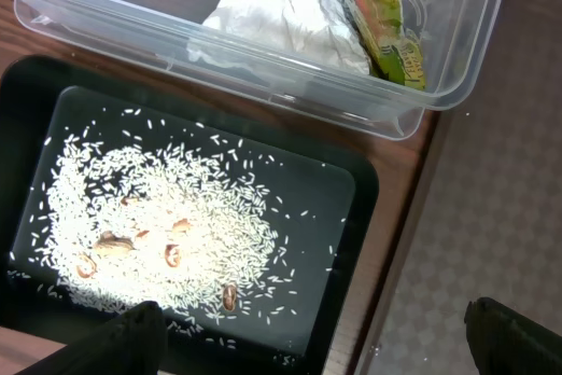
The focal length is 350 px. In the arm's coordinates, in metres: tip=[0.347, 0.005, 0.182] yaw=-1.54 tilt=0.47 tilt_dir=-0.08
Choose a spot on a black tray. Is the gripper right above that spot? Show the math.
Black tray: pixel (54, 95)
Going straight down, the gripper lands at: (298, 239)
Error right in the image ≈ -0.195 m
Error up in the image ≈ 0.112 m
Image right, in the arm's axes = (cos(yaw), sin(yaw)) = (cos(-1.54), sin(-1.54)) = (0.031, -1.000)
Image up, in the arm's axes = (-sin(yaw), cos(yaw)) = (1.000, 0.031)
Move = error right · image right + error up · image up = -0.195 · (0.031, -1.000) + 0.112 · (1.000, 0.031) = (0.106, 0.198) m
New position = tip + move = (0.347, 0.005) + (0.106, 0.198) = (0.453, 0.203) m
Length of the move = √(0.106² + 0.198²) = 0.225 m
Lined up (within 0.02 m)? 0.225 ≥ 0.02, so no
